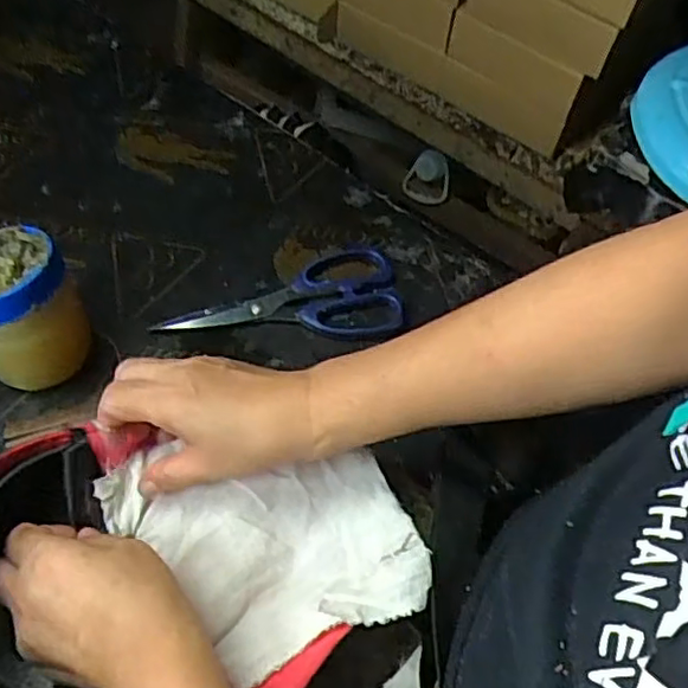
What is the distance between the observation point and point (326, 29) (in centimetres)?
118.9

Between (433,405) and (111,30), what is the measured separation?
0.613 meters

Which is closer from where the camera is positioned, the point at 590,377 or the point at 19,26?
the point at 590,377

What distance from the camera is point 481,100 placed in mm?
1100

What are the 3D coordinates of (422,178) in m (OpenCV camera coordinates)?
(0.145, -0.309, 1.324)

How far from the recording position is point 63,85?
0.696 meters

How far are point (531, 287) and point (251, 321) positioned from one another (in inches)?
9.79

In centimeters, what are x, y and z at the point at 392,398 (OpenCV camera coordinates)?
(2.5, 2.8, 36.0)

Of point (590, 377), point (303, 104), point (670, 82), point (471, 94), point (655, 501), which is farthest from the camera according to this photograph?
point (303, 104)

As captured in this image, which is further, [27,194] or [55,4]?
[55,4]

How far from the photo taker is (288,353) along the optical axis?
539 mm

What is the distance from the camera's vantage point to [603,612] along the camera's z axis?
25.2cm

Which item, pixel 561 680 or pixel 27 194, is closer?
pixel 561 680

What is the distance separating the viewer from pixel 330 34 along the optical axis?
3.946 ft

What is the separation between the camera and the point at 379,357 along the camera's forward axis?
38.1 centimetres

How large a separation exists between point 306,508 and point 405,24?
0.924m

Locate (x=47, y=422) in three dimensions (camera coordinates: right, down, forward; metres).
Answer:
(-0.197, 0.052, 0.462)

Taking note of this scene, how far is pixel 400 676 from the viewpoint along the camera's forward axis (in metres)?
0.387

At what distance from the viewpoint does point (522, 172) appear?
3.570 feet

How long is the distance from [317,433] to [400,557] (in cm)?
8.4

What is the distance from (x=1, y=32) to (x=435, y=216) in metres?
0.832

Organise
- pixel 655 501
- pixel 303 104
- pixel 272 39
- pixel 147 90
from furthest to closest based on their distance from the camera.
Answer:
pixel 303 104
pixel 272 39
pixel 147 90
pixel 655 501
